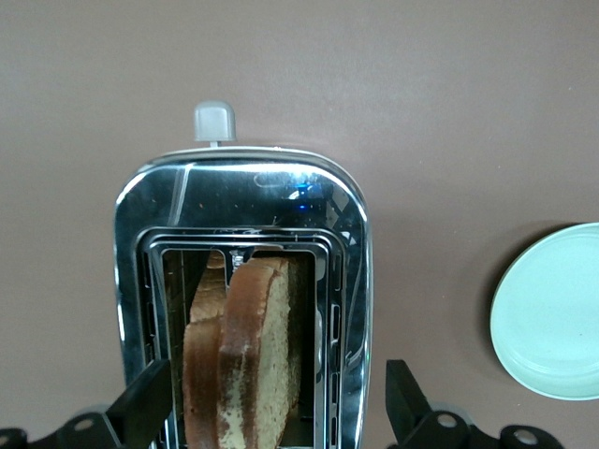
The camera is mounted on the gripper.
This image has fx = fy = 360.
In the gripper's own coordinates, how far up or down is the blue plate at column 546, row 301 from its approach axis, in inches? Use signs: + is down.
+1.5

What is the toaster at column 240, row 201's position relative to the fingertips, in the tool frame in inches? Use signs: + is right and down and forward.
-0.9, -2.9, +1.6

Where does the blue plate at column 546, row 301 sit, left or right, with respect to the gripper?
right

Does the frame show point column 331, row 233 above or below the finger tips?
above

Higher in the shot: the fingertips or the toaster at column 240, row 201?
the toaster at column 240, row 201

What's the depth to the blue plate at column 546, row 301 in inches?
15.4

